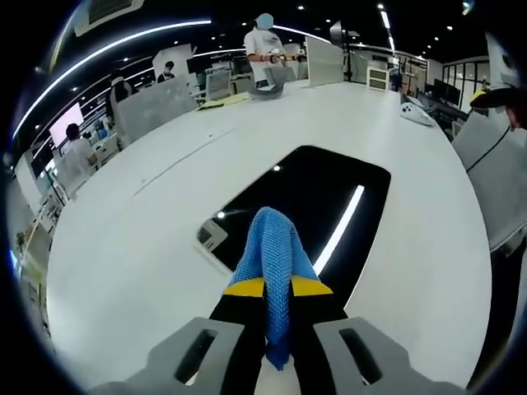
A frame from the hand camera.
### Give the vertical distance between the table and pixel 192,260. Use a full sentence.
Relative to the table, the height of pixel 192,260 is 0.0 in.

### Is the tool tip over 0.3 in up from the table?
Yes

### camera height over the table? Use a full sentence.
The camera is 5.5 in above the table.

